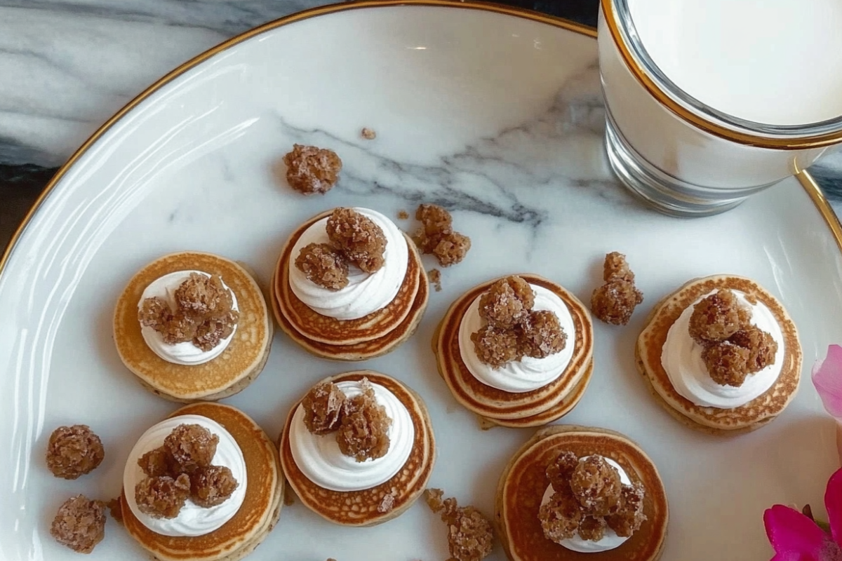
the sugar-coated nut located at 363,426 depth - 32.2 cm
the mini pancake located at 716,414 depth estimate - 33.9 cm
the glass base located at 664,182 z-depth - 34.3 cm
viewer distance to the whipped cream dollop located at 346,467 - 33.1 cm
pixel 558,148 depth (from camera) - 36.4 cm
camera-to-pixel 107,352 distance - 35.4 cm
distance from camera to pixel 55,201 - 35.6 cm
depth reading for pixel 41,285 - 35.5 cm
